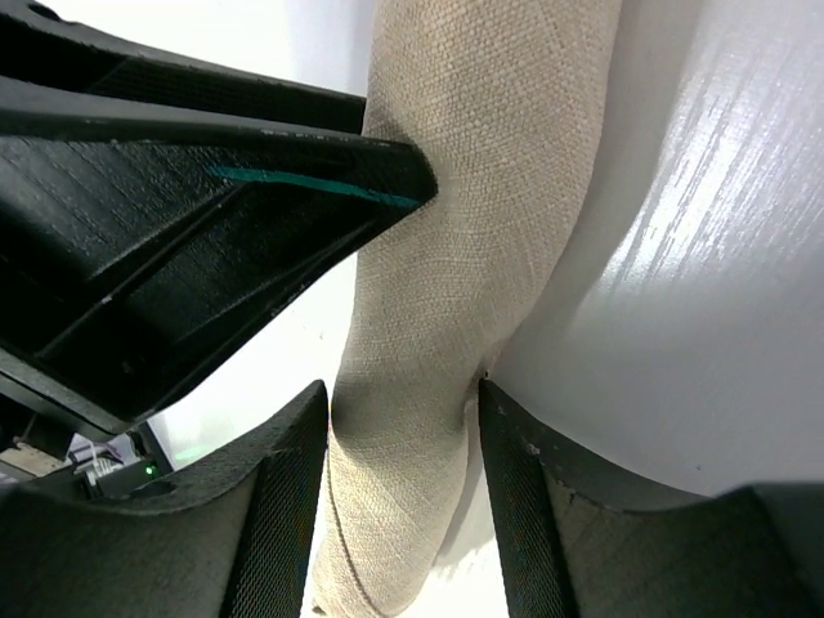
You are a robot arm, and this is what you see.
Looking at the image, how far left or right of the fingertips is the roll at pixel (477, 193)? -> 1.5 cm to the right.
